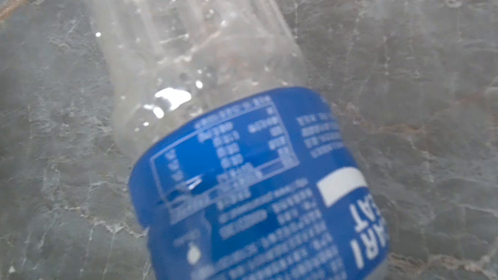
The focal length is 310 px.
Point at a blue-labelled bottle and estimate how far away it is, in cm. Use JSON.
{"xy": [260, 215], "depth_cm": 6.8}
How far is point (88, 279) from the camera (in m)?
0.14
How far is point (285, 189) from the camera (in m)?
0.07
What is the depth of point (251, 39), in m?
0.09
